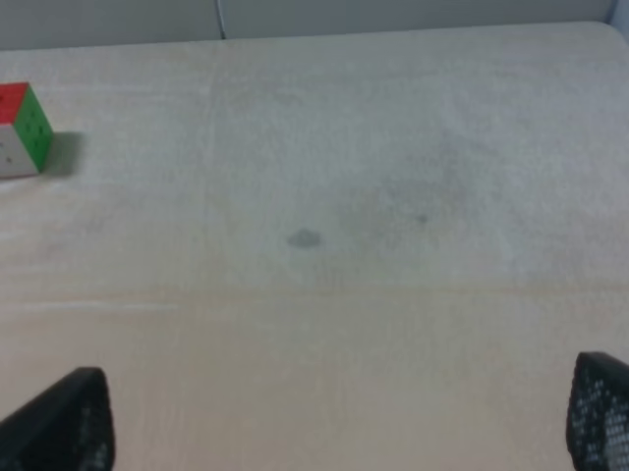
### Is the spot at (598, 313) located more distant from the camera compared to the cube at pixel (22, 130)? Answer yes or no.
no

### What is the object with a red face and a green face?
It is a block shaped like a cube or small box, partly cut off by the photo's edge.

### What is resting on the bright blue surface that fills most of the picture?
The surface isn't blue; it's pale beige-grey.

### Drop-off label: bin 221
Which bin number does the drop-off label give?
Bin 221

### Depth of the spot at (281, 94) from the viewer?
60.4 centimeters

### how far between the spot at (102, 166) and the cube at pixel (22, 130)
6.9 centimeters

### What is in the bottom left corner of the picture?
A black gripper finger

